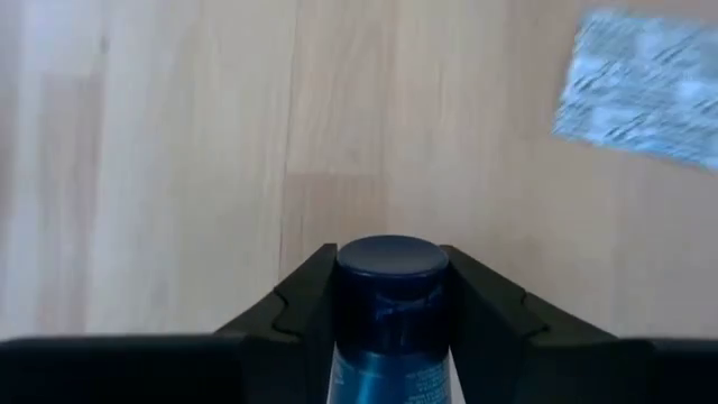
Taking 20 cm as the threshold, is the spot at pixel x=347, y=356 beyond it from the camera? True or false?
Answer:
False.
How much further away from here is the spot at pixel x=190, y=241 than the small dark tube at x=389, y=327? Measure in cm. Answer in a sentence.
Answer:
The spot at pixel x=190, y=241 is farther by 8.6 cm.
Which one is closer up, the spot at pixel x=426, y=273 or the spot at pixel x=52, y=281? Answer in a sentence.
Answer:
The spot at pixel x=426, y=273 is in front.
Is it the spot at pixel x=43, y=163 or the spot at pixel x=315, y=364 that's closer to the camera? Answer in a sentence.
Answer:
The closer one is the spot at pixel x=315, y=364.
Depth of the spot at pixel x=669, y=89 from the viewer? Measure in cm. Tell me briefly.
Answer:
About 14.4 cm.
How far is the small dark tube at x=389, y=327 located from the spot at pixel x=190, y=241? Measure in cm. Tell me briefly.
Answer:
Around 12.1 cm.
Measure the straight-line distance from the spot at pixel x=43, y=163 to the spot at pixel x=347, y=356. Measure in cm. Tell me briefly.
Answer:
Somewhere around 18.7 cm.
